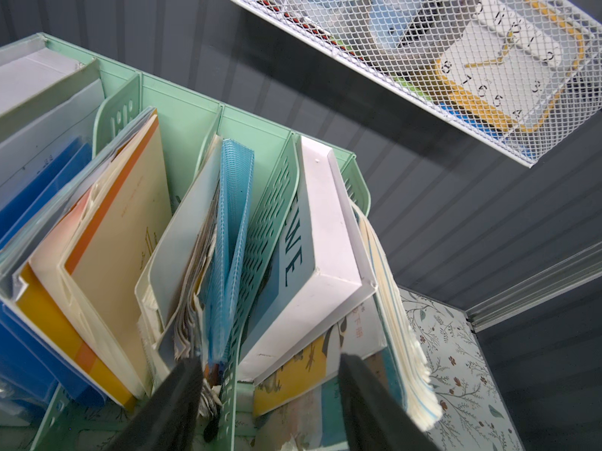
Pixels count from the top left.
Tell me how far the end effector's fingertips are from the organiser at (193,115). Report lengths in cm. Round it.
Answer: It measures 25cm.
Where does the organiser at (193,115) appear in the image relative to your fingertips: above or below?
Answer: In the image, the organiser at (193,115) is above the fingertips.
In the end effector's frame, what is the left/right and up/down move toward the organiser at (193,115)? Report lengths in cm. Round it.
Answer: Go 8cm to the left and 6cm up.
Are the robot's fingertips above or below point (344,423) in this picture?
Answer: In the picture, the robot's fingertips are above point (344,423).
